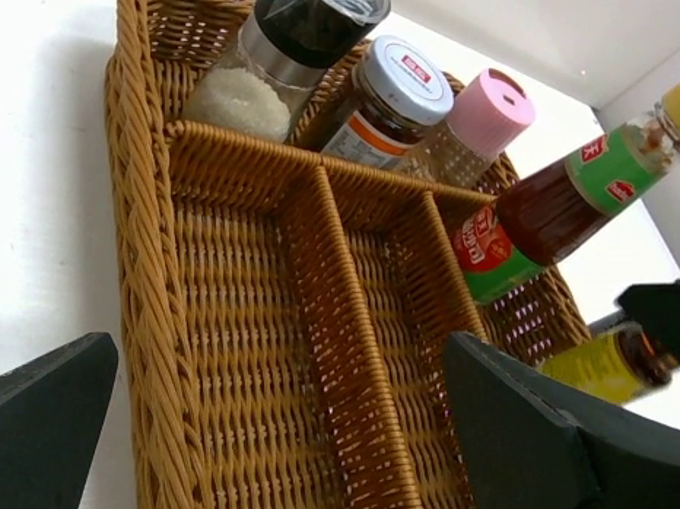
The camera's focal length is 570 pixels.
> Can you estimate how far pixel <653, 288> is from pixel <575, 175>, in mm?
75 mm.
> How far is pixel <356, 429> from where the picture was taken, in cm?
27.1 cm.
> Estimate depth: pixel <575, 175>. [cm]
30.9 cm.
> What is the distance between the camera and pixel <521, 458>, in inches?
3.8 in.
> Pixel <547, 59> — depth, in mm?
794 mm.
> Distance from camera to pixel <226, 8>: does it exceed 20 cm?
Yes.
